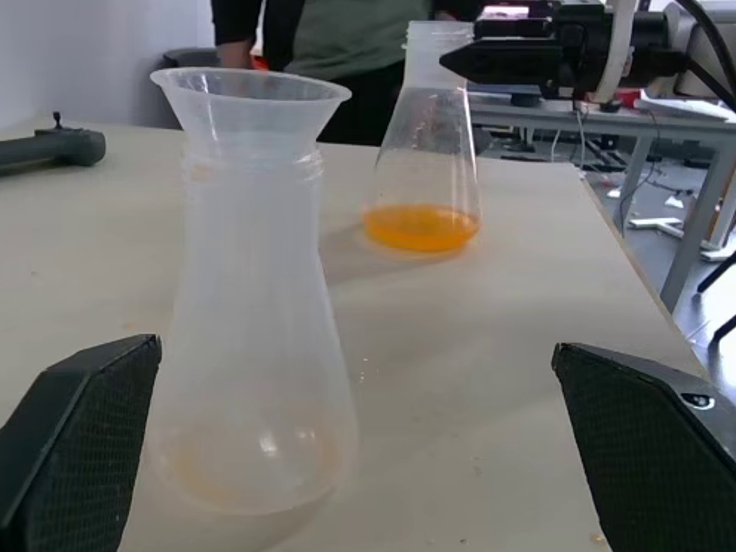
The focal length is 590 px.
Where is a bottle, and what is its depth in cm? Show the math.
Pixel: (423, 208)
Edge pixels: (422, 23), (422, 251)
Size in pixels = 251 - 23 = 228 px
Physical size: about 16.0 cm
Depth = focal length * physical size / size in pixels = 590 * 16.0 / 228 = 41.4 cm
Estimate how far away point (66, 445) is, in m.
0.066
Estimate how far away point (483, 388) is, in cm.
29.4
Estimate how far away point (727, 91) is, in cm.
33.3
